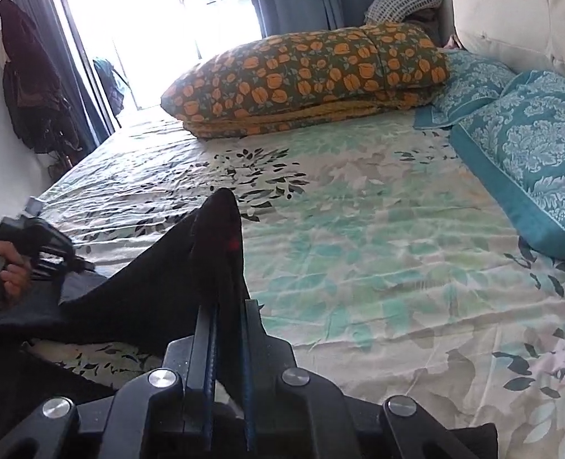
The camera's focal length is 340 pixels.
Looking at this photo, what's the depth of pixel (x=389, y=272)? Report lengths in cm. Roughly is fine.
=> 46 cm.
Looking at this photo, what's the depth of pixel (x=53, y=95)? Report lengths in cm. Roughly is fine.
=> 207 cm.
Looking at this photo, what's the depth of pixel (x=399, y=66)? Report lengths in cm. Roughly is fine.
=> 91 cm.
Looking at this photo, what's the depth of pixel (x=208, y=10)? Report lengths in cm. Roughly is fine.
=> 227 cm.
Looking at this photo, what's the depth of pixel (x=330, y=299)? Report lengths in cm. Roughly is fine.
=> 44 cm.
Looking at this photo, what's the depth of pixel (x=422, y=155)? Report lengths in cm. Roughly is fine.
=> 75 cm.
